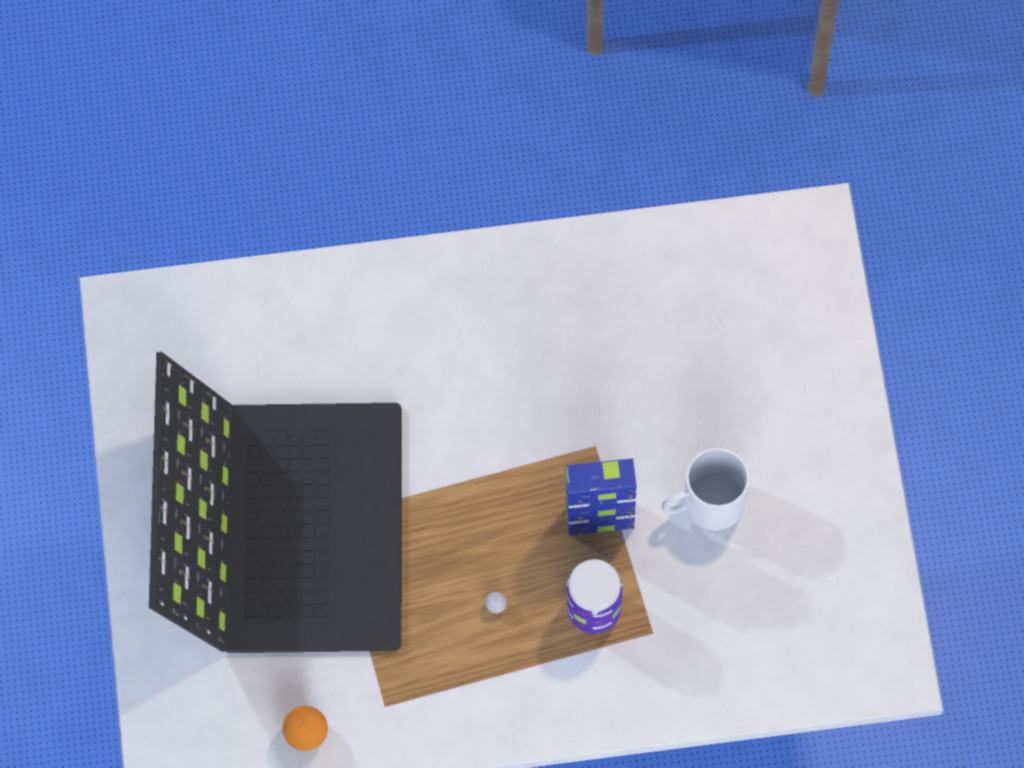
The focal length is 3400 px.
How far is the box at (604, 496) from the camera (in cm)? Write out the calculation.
Physical size ≈ 9.2 cm
Edges: (565, 500), (635, 493)
Apparent size = sqrt((635 - 565)^2 + (500 - 493)^2) = 70 px
Distance from the camera = focal length * physical size / apparent size = 3400 * 9.2 / 70 = 446.9 cm
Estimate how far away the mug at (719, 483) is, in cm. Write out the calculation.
Physical size ≈ 10.6 cm
Edges: (694, 521), (738, 456)
Apparent size = sqrt((738 - 694)^2 + (521 - 456)^2) = 78 px
Distance from the camera = focal length * physical size / apparent size = 3400 * 10.6 / 78 = 462.1 cm
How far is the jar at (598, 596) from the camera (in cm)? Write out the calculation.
Physical size ≈ 7.1 cm
Edges: (567, 596), (621, 596)
Apparent size = 621 - 567 = 54 px
Distance from the camera = focal length * physical size / apparent size = 3400 * 7.1 / 54 = 447.0 cm
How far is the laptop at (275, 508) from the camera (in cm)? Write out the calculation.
Physical size ≈ 35.4 cm
Edges: (275, 404), (275, 652)
Apparent size = 652 - 404 = 248 px
Distance from the camera = focal length * physical size / apparent size = 3400 * 35.4 / 248 = 485.3 cm
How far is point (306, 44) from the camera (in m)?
5.765
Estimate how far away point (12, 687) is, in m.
5.369
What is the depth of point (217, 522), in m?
4.596
